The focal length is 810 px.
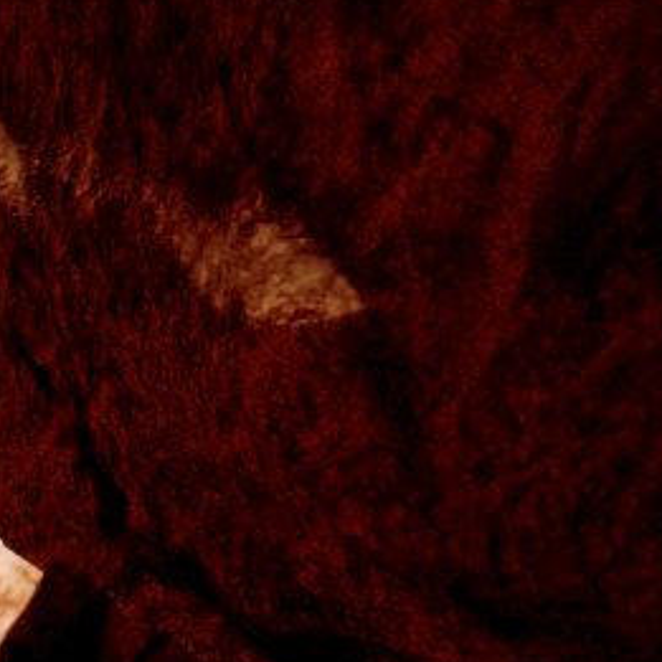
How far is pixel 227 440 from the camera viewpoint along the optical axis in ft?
13.7

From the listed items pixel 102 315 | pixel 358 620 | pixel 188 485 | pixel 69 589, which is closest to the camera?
pixel 102 315

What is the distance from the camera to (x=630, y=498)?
3522 mm

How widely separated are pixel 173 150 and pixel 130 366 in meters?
1.35

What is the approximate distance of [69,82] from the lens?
4320 millimetres

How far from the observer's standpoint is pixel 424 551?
390cm

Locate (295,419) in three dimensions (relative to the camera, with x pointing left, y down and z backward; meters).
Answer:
(0.18, 0.39, -3.80)

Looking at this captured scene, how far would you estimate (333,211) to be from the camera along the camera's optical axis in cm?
348

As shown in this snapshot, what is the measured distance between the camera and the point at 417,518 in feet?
12.6

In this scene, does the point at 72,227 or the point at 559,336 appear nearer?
the point at 559,336

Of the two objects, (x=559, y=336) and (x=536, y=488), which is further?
(x=536, y=488)

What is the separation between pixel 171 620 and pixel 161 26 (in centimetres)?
585

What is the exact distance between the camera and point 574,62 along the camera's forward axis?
298 cm

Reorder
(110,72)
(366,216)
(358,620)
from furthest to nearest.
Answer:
(358,620) → (110,72) → (366,216)

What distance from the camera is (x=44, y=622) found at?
2435cm

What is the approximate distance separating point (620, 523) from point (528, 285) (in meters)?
1.09

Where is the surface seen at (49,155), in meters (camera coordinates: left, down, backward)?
(1.63, -1.01, -4.42)

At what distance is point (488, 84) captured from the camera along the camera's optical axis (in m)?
3.05

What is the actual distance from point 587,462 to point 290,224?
1.54 meters

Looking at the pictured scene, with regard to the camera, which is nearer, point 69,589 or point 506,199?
point 506,199

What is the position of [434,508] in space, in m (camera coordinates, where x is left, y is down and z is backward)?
(-0.43, 0.77, -3.80)

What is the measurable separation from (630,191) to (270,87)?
4.90 feet

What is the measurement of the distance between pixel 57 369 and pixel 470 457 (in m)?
2.77
